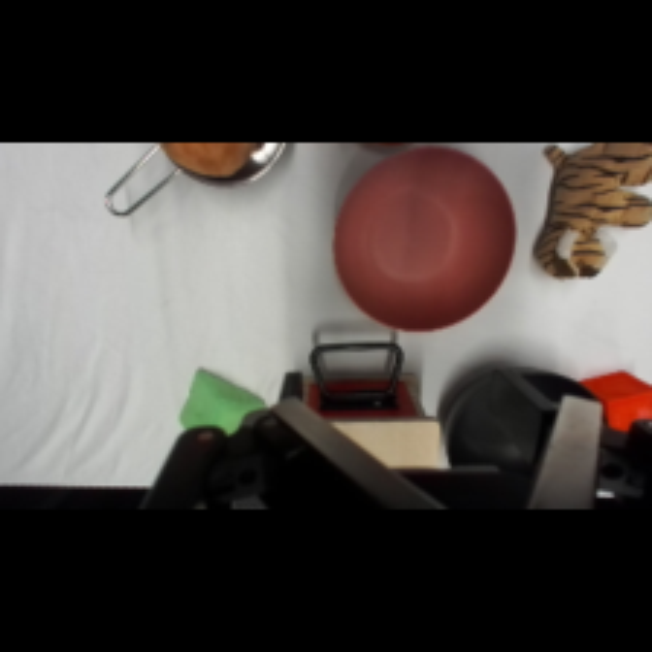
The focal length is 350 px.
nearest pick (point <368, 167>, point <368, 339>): Point <368, 167>.
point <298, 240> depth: 40.3 centimeters.
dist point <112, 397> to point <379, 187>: 42.8 centimeters.
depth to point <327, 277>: 41.5 centimeters.
